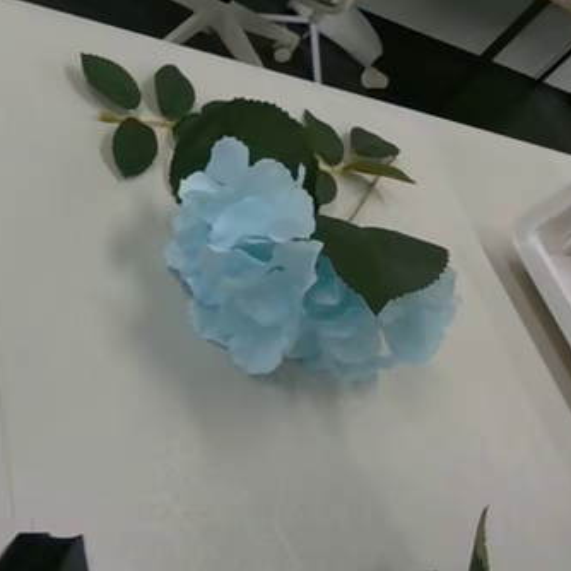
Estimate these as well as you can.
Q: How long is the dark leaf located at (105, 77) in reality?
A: 45 mm
